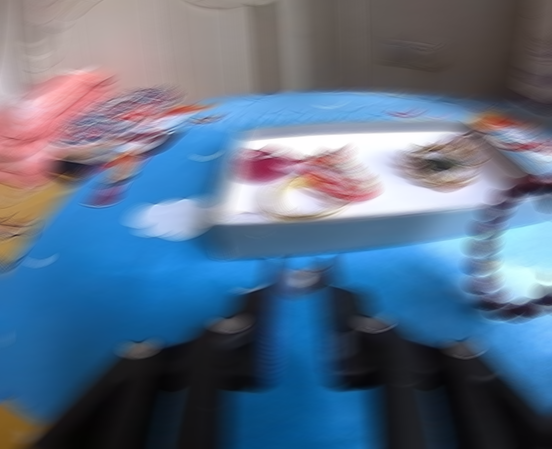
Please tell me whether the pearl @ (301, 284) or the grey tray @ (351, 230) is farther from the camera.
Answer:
The grey tray is further away.
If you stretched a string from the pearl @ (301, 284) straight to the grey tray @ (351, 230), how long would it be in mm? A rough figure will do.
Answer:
It comes to 82 millimeters.
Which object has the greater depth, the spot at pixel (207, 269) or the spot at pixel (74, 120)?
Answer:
I think the spot at pixel (74, 120).
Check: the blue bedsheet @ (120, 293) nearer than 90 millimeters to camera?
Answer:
Nope
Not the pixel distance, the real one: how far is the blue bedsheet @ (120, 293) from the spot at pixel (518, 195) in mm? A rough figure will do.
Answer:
It's about 264 millimeters.
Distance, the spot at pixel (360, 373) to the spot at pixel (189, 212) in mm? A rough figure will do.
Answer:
My estimate is 224 millimeters.
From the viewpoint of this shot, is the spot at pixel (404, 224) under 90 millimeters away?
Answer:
Nope
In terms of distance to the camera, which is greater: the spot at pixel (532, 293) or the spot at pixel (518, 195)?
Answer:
The spot at pixel (532, 293) lies farther out.
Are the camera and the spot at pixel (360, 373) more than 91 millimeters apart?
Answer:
Nope
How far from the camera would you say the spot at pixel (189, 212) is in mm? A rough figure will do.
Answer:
Roughly 262 millimeters.
